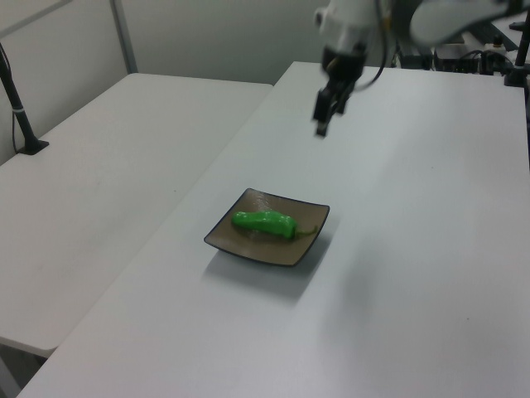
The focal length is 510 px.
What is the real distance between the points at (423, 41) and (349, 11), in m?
0.133
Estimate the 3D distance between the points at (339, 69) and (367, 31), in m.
0.080
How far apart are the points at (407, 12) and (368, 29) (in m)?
0.105
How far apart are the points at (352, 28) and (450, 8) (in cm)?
15.8
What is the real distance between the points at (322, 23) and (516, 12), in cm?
29.9
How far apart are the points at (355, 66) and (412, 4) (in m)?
0.171
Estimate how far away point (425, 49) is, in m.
0.744
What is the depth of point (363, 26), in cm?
79.5
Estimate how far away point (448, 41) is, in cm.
73.0
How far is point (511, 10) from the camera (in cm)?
70.2
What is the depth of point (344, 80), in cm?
86.5
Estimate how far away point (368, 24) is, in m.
0.791
